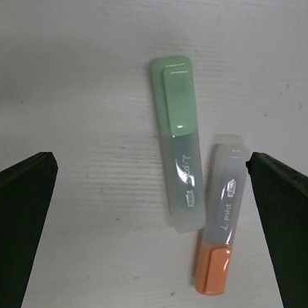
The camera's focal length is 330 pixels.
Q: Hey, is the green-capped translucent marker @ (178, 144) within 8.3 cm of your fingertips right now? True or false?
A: True
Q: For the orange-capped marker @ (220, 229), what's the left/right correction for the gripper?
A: Right: 4.4 cm
